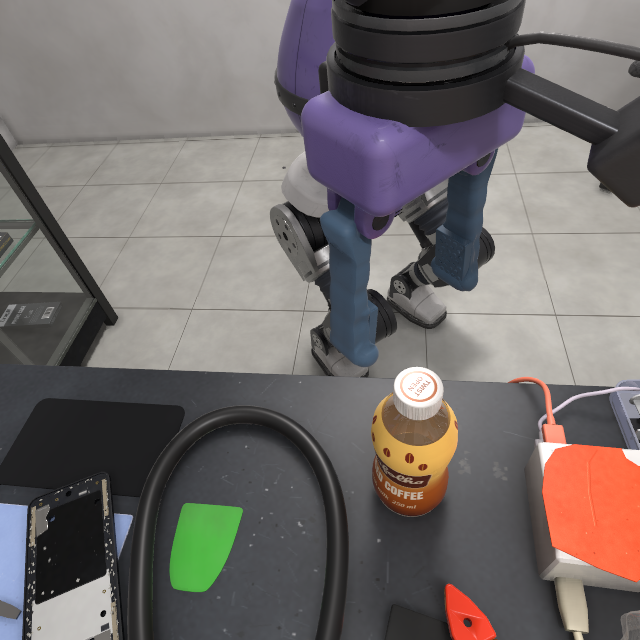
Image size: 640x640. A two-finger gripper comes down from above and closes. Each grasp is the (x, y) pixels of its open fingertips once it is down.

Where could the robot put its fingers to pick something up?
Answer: [[365, 435], [473, 400]]

